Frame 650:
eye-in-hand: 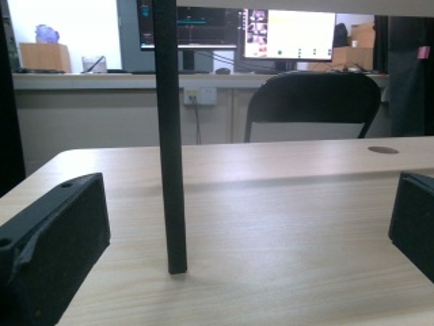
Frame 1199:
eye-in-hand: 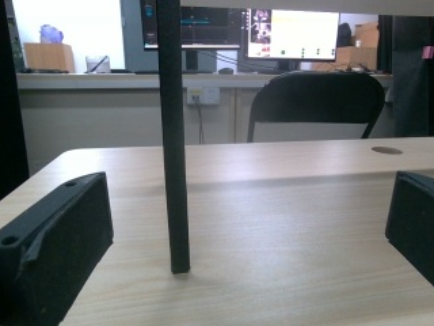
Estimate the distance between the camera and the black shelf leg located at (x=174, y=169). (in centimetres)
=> 17.6
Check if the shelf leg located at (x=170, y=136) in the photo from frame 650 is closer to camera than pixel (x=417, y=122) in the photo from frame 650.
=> yes
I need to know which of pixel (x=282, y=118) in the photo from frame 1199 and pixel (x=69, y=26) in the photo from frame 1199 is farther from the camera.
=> pixel (x=69, y=26) in the photo from frame 1199
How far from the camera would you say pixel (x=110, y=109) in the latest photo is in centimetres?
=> 145.5
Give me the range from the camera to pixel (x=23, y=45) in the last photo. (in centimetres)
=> 380.6
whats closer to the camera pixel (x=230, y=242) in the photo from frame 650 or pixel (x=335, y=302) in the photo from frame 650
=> pixel (x=335, y=302) in the photo from frame 650
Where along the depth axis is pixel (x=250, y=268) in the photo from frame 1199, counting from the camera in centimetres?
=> 21.0
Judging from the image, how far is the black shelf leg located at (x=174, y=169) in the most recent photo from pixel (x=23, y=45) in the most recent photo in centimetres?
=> 465.0
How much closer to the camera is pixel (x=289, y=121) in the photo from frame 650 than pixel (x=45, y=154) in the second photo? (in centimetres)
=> 45.6
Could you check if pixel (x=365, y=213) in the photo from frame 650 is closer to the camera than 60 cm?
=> yes
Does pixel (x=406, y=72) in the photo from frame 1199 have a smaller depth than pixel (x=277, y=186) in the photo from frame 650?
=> no
